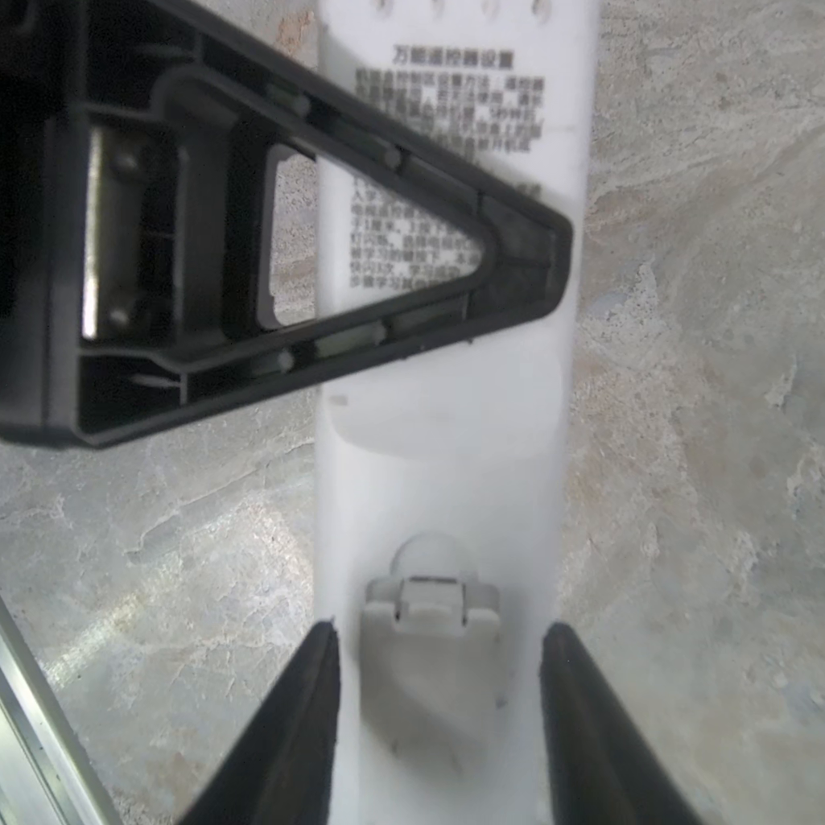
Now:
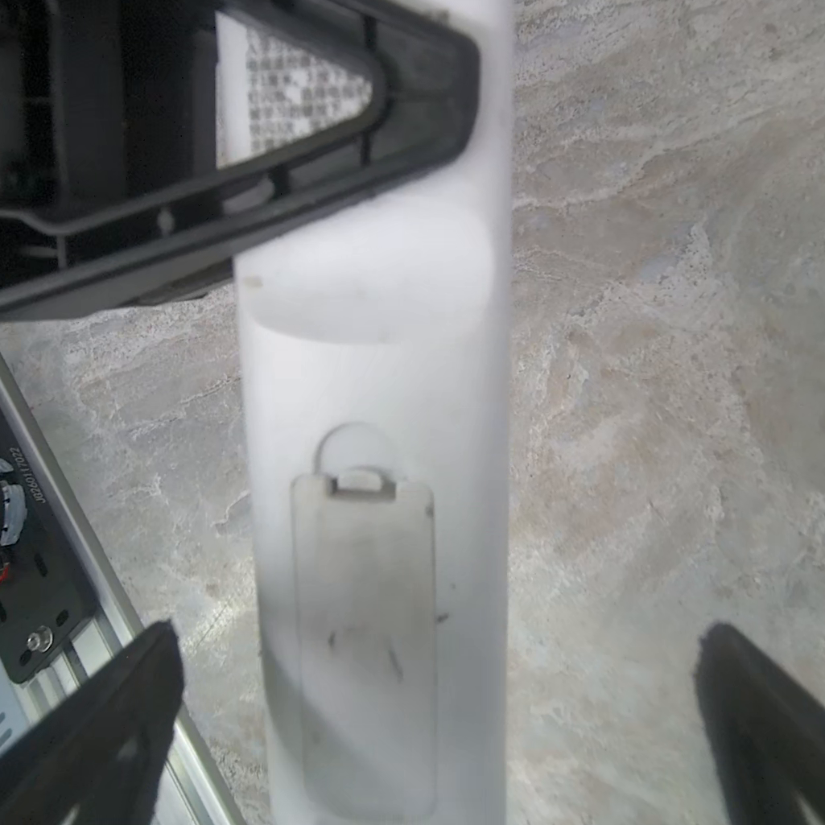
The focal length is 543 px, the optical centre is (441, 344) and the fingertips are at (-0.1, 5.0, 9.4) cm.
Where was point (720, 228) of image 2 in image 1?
[667, 270]
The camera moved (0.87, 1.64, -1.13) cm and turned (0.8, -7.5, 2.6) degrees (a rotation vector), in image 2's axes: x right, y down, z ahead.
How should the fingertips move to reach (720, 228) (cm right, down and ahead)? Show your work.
Match in image 1: (667, 270)
Lens distortion: small, but non-square pixels can throw off triangulation
Depth ~ 26.6 cm
Right of the camera ~ 13.8 cm
Down from the camera ~ -5.3 cm
From the fingertips = (right, down, depth) - fingertips = (13.8, -5.3, 26.6) - (-0.1, 5.0, 9.4) = (13.9, -10.3, 17.2) cm
Between the fingers? no
